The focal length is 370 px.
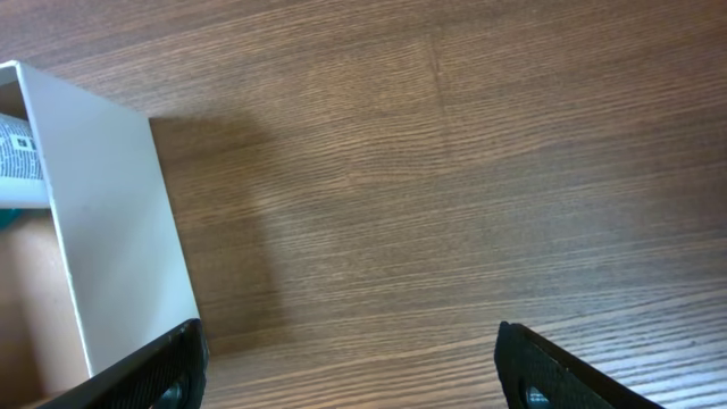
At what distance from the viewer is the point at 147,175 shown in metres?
0.259

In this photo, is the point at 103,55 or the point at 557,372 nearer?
the point at 557,372

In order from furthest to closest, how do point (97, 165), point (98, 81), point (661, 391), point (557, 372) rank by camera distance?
1. point (98, 81)
2. point (661, 391)
3. point (97, 165)
4. point (557, 372)

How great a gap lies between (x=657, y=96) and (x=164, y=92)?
1.186ft

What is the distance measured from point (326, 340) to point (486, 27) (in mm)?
255

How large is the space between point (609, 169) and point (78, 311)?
1.073ft

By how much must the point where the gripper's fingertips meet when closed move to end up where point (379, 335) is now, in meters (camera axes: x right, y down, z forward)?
(0.014, 0.059, 0.167)

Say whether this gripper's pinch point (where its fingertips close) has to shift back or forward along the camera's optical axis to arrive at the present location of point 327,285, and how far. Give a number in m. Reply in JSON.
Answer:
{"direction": "forward", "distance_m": 0.172}

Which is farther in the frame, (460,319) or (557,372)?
(460,319)

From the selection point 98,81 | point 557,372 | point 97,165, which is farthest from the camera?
point 98,81

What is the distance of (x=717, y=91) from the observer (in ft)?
0.830

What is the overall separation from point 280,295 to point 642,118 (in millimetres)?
286

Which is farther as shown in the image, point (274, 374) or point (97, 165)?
point (274, 374)

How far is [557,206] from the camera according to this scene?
257 mm

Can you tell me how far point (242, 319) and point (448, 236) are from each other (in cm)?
16.1

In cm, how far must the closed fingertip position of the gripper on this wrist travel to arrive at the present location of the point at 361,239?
17.2

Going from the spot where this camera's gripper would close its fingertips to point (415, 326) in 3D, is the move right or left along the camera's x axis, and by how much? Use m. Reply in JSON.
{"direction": "right", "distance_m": 0.039}

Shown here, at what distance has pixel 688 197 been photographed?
251 mm

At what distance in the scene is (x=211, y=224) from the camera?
0.903 feet

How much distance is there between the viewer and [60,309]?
28.0 centimetres

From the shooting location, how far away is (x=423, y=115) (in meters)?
0.267

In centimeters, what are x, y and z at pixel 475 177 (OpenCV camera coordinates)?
(8.2, -1.8, 26.2)

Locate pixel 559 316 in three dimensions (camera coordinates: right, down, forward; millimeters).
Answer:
(138, 78, 254)

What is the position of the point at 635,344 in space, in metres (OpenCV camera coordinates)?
(0.188, 0.097, 0.249)

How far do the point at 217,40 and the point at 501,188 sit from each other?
0.789ft

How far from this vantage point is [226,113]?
0.279 meters

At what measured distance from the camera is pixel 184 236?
0.906 ft
